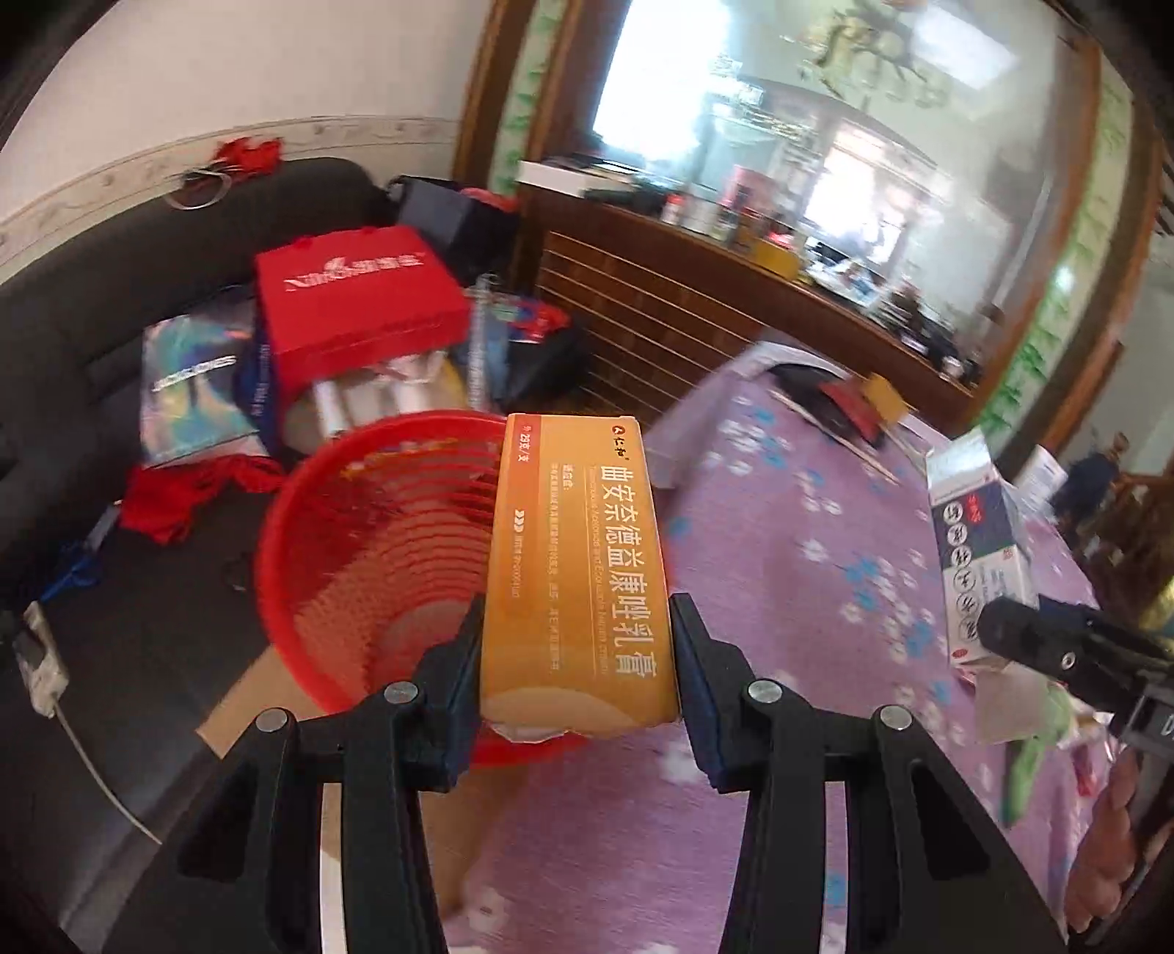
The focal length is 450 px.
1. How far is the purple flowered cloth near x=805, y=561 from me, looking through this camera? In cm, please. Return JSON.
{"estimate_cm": 31.7}
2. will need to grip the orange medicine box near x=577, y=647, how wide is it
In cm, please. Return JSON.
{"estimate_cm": 4.7}
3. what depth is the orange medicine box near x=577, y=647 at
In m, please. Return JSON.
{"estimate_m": 0.102}
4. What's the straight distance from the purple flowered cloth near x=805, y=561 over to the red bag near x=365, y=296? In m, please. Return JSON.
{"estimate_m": 0.729}
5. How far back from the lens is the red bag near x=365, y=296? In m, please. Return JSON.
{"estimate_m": 0.639}
